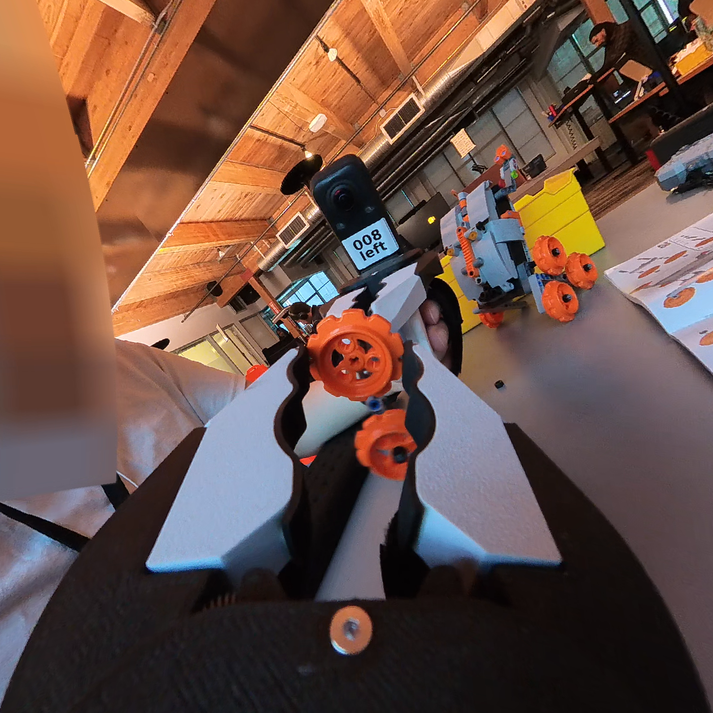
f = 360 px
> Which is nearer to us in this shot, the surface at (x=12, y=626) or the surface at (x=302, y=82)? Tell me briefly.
I'd say the surface at (x=12, y=626).
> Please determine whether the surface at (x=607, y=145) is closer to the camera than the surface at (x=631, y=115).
no
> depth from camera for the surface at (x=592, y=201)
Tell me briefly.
419 centimetres from the camera.
